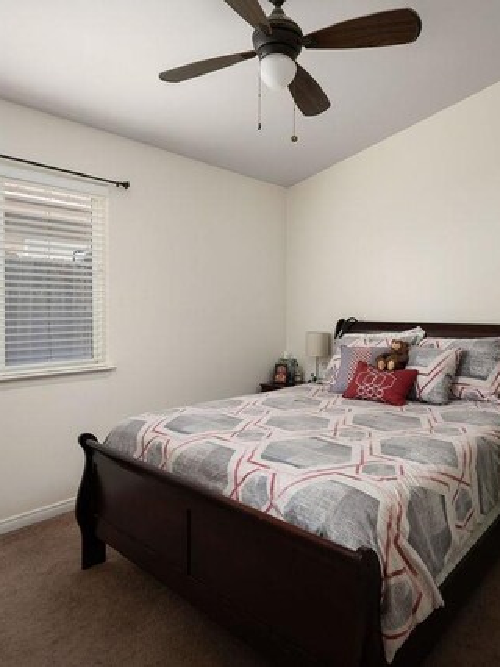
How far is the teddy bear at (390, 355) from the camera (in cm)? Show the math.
Endpoints: (376, 358), (408, 358)
Physical span ≈ 21.4 cm
Span in pixels = 408 − 376 = 32 px
Focal length ≈ 420 px
Depth = focal length × physical span / span in pixels = 420 × 21.4 / 32 = 280.9 cm
